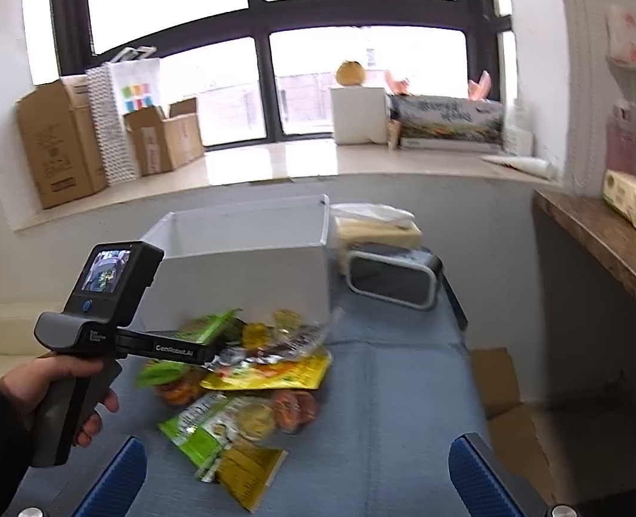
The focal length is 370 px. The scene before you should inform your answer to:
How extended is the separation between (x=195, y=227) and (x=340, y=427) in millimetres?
455

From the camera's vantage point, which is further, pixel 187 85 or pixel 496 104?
pixel 187 85

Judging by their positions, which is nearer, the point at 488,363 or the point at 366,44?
the point at 488,363

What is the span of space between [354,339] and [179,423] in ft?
0.78

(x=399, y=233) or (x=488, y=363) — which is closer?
(x=399, y=233)

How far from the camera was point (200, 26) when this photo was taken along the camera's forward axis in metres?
1.04

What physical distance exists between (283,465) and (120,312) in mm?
199

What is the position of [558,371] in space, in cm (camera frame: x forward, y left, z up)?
(88.4, -72.9, -29.3)

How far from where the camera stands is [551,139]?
2.263 ft

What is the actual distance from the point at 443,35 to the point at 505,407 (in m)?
1.17

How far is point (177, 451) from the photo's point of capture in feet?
1.01

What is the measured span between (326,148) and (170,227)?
56.3 centimetres

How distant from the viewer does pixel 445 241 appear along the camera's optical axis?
2.473 feet

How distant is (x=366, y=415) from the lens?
13.43 inches

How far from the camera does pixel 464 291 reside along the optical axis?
2.631 feet

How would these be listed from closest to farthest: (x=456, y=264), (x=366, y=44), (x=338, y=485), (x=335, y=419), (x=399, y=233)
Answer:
(x=338, y=485) < (x=335, y=419) < (x=399, y=233) < (x=456, y=264) < (x=366, y=44)

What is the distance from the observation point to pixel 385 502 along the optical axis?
252 millimetres

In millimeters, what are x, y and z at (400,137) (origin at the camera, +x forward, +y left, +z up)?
(950, -225, 337)

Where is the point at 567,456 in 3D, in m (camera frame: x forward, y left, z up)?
(0.790, -0.774, -0.538)

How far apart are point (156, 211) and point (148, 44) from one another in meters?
0.80

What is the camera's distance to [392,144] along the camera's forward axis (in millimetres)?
943

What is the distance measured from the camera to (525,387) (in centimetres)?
92.4

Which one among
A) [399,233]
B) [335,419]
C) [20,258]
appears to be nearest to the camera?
[335,419]
